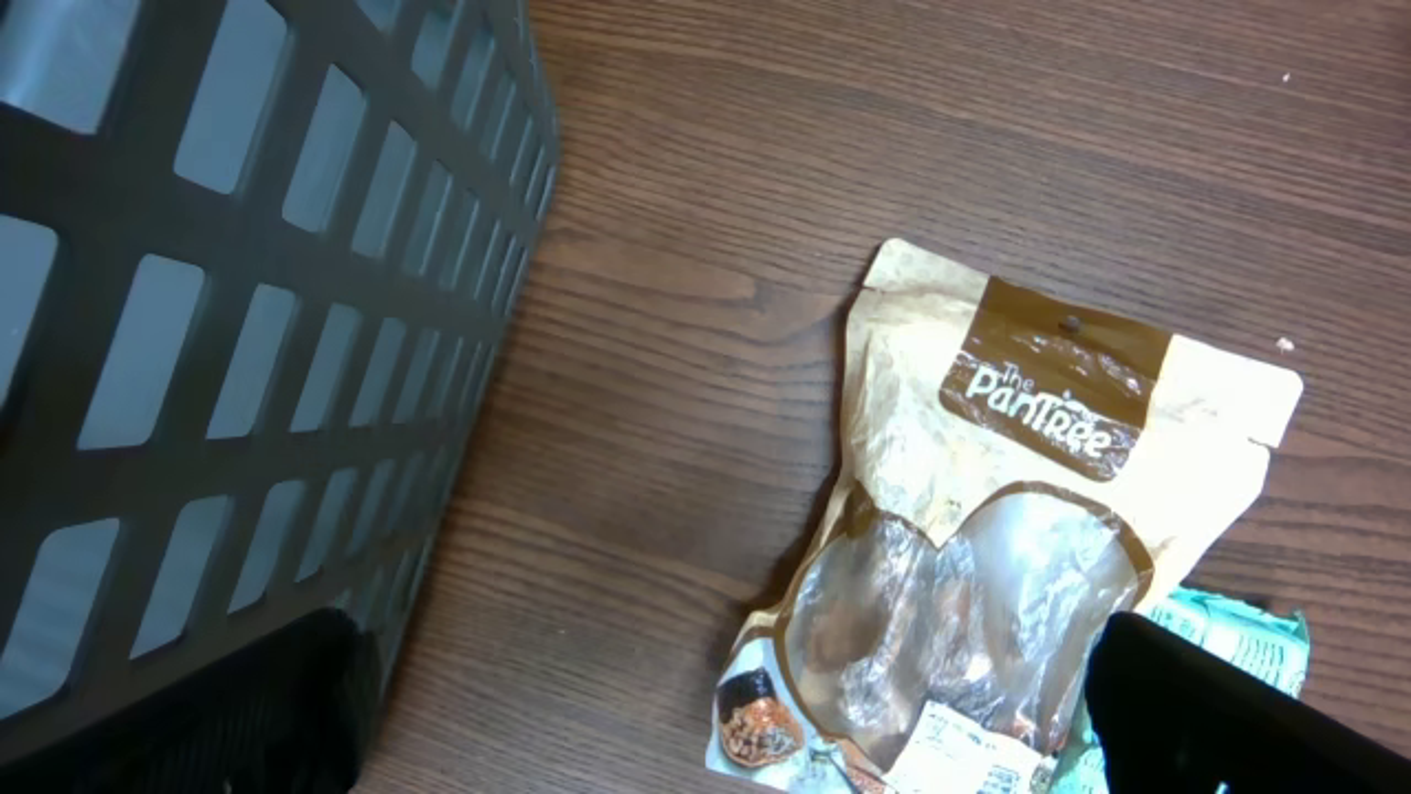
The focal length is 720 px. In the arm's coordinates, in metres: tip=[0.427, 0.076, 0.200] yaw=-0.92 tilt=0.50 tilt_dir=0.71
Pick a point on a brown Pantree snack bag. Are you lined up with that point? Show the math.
Brown Pantree snack bag: at (1061, 433)
Going straight down, the gripper lands at: (720, 502)
Gap right in the picture: about 0.125 m
Gap up in the picture: about 0.030 m
Picture right, in the arm's axes = (cos(yaw), sin(yaw)) = (cos(-0.92), sin(-0.92)) = (0.606, -0.796)
Picture up, in the arm's axes = (-sin(yaw), cos(yaw)) = (0.796, 0.606)
Move = gap right * picture right + gap up * picture up = 0.125 * (0.606, -0.796) + 0.030 * (0.796, 0.606) = (0.100, -0.081) m
Goal = tip + move = (0.427, 0.076) + (0.100, -0.081) = (0.527, -0.005) m
Length of the move = sqrt(0.100^2 + (-0.081)^2) = 0.129 m
Lined up (within 0.02 m)? 0.129 >= 0.02, so no
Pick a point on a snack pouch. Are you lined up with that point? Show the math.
Snack pouch: at (1262, 640)
Going straight down, the gripper lands at: (720, 502)
Gap right in the picture: about 0.202 m
Gap up in the picture: about -0.045 m
Picture right, in the arm's axes = (cos(yaw), sin(yaw)) = (cos(-0.92), sin(-0.92)) = (0.606, -0.796)
Picture up, in the arm's axes = (-sin(yaw), cos(yaw)) = (0.796, 0.606)
Move = gap right * picture right + gap up * picture up = 0.202 * (0.606, -0.796) + (-0.045) * (0.796, 0.606) = (0.087, -0.188) m
Goal = tip + move = (0.427, 0.076) + (0.087, -0.188) = (0.514, -0.112) m
Length of the move = sqrt(0.087^2 + (-0.188)^2) = 0.207 m
Lined up (within 0.02 m)? 0.207 >= 0.02, so no
